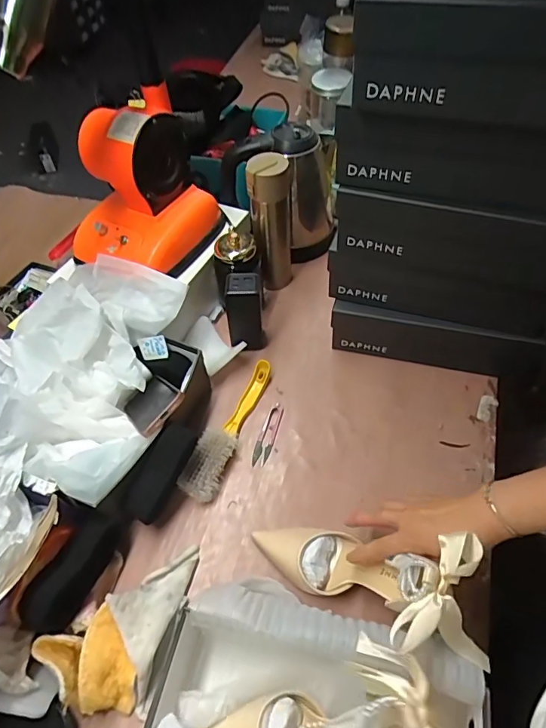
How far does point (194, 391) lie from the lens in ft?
2.364

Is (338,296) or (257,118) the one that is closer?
(338,296)

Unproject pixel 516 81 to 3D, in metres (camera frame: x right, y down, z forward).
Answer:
(0.208, -0.241, 0.398)

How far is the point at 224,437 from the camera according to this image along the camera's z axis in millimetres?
659

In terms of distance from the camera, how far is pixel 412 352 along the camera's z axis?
0.741 metres

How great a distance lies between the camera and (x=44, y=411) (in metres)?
0.574

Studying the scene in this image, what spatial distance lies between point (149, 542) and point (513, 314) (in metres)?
0.570

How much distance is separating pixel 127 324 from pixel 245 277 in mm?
189

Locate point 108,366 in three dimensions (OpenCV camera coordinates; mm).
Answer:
(-237, 3, 672)

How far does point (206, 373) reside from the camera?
2.373 feet

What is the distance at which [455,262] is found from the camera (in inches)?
22.14

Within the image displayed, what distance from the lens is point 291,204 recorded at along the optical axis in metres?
0.821

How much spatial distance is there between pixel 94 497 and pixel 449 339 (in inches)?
20.83

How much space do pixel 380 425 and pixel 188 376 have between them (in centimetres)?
28.8

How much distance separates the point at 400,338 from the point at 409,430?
0.465ft

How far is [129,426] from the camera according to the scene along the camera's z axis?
64.4 cm

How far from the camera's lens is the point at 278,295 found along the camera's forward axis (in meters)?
0.851

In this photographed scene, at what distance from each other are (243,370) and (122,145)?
374 millimetres

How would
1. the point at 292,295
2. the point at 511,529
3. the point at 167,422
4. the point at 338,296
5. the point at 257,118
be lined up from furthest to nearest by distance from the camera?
the point at 257,118, the point at 292,295, the point at 338,296, the point at 167,422, the point at 511,529

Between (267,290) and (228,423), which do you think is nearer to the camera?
(228,423)

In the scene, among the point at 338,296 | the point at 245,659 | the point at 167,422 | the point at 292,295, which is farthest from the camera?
the point at 292,295

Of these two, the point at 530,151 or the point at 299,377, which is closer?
the point at 530,151

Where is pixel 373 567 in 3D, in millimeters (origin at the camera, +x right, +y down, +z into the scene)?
(111, 225, 521)
